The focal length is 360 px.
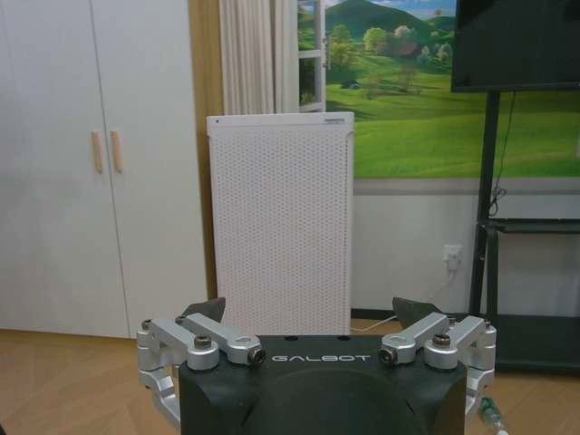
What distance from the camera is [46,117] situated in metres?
1.499

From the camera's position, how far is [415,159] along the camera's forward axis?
1776mm

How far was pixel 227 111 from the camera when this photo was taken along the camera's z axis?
1720mm

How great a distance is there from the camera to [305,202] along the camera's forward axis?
1.378 m

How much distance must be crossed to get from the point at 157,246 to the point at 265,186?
0.562 meters

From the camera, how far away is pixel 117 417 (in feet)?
4.231

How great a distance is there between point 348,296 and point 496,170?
0.985 meters

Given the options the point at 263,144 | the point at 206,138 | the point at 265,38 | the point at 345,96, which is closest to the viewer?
the point at 263,144

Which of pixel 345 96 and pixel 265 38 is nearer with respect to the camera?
pixel 265 38

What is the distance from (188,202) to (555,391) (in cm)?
163.9

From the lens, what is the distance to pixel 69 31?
1410 mm

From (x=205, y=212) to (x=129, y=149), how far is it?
1.343ft

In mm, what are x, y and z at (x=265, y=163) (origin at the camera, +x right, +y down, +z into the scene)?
(-99, -228, 1372)

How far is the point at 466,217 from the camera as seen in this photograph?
1.794m

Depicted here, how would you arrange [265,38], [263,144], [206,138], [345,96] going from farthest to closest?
1. [345,96]
2. [265,38]
3. [206,138]
4. [263,144]

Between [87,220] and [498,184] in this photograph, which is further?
[498,184]

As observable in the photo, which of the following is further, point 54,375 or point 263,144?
point 54,375

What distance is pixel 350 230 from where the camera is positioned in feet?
4.512

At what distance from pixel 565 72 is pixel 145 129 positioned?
5.510 ft

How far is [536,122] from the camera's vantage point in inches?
65.01

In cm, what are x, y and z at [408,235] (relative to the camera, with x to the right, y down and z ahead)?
(61.3, 6.4, 186.0)

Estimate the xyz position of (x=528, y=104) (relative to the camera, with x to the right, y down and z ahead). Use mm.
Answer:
(1106, -550, 1641)

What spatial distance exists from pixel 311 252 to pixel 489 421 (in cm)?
85.3
